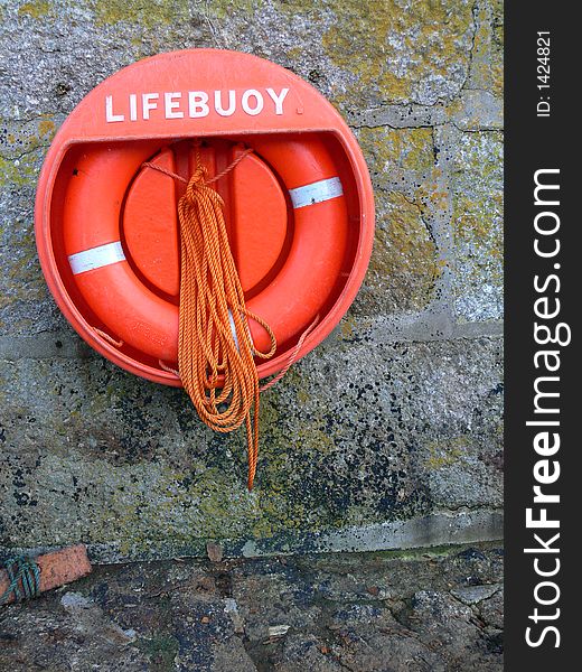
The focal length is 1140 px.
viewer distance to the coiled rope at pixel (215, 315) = 2.84 metres.
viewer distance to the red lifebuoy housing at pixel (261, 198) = 2.89 metres.
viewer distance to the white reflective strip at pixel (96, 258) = 2.86 metres.
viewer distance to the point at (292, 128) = 2.79 metres.
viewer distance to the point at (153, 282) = 2.92 metres.
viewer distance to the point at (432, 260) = 3.23 metres.
